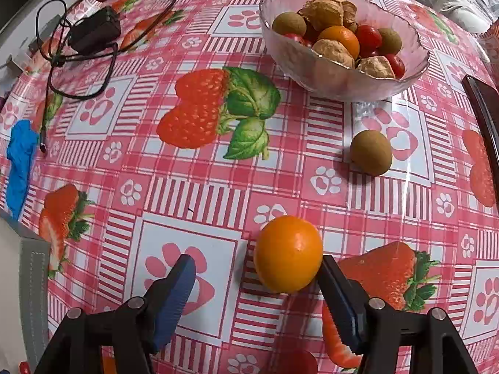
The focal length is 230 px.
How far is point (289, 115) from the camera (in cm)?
15.5
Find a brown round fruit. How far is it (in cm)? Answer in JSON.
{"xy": [371, 152], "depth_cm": 12.6}
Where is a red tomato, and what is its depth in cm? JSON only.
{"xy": [297, 371], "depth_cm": 11.3}
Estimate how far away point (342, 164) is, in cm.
14.3
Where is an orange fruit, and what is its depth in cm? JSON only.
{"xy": [287, 252], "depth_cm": 10.0}
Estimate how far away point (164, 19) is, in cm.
20.6
